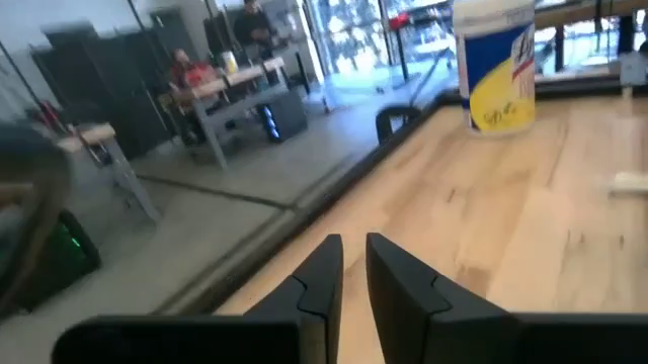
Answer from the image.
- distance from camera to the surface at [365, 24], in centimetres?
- About 488.5 cm.
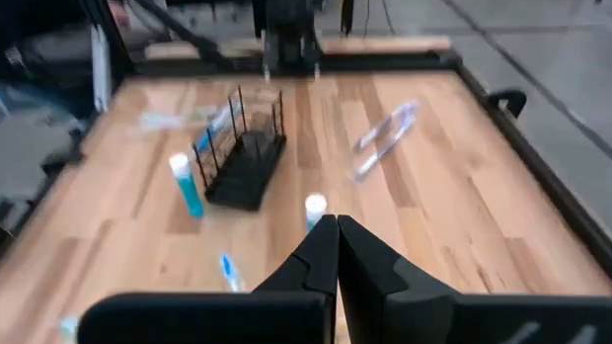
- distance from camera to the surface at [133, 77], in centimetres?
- About 68.3 cm.
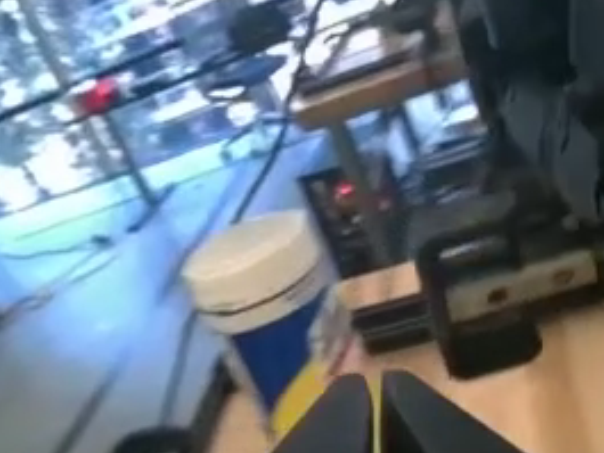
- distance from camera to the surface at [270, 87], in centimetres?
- About 477.3 cm.
